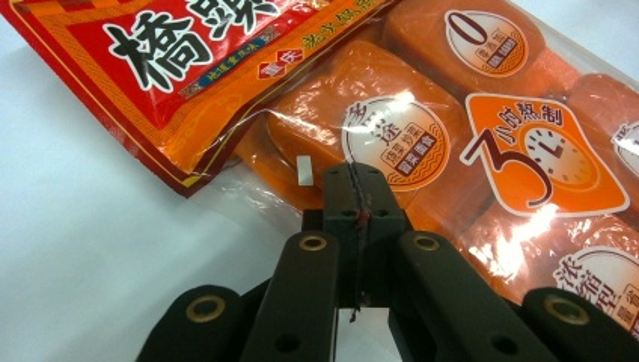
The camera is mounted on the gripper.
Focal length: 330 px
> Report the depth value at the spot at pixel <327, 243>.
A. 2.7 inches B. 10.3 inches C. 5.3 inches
A
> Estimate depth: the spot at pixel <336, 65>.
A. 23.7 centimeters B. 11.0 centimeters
B
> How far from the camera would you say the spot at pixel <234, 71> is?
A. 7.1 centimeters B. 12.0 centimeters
B
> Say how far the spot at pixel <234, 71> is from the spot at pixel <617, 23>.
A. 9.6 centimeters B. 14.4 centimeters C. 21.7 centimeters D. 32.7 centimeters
C
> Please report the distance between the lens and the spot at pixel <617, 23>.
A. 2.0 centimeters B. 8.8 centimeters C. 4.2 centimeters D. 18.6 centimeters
D
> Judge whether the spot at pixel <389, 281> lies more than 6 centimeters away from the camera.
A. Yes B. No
A
